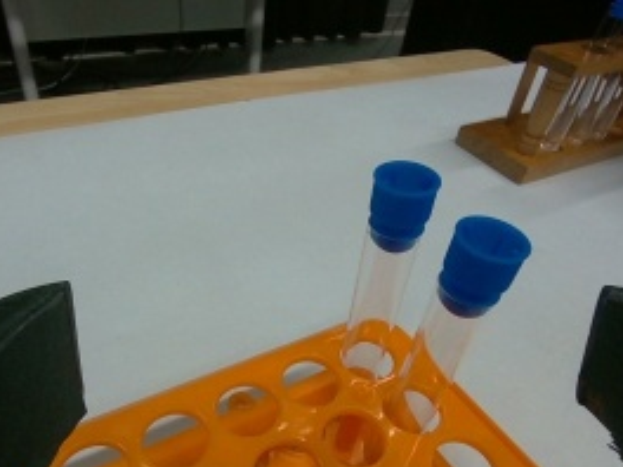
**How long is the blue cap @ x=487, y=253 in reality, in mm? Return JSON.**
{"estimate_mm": 23}

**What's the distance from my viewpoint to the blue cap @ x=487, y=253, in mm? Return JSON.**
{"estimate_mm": 108}

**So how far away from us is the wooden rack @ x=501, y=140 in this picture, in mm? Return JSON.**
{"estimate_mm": 387}

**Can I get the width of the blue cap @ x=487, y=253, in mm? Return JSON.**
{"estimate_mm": 14}

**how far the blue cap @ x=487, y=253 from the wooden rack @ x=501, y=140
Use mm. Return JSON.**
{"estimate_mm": 322}

